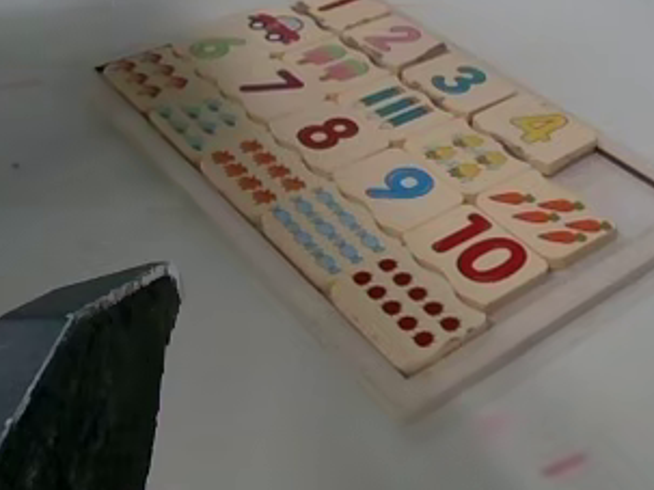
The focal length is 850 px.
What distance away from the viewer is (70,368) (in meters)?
0.074

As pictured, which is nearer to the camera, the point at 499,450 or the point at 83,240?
the point at 499,450

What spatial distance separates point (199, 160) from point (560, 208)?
4.48 inches

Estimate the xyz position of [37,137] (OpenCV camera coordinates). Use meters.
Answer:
(-0.098, -0.037, 0.292)

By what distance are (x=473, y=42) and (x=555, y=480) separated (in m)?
0.201

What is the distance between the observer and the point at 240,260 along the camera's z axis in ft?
0.786

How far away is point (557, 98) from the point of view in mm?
301

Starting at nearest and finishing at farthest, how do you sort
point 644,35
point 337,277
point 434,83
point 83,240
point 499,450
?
point 499,450 < point 337,277 < point 83,240 < point 434,83 < point 644,35

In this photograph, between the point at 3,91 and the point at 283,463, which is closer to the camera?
the point at 283,463

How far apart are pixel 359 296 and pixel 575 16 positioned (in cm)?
19.3

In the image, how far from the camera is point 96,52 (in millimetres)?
334

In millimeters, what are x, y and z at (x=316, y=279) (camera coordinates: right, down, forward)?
(-3, 9, 229)

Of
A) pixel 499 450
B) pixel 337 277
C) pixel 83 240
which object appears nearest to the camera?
pixel 499 450

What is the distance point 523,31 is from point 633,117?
71mm

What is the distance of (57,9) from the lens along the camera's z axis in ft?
1.194

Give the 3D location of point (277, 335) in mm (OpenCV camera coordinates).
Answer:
(-13, 23, 218)

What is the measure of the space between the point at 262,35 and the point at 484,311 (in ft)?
0.543

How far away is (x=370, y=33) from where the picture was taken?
1.082 feet

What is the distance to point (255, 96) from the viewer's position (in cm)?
29.8

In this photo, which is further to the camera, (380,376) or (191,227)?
(191,227)

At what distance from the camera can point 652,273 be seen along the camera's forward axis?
0.754ft

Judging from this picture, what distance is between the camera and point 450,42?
1.075ft

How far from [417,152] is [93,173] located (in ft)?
0.342
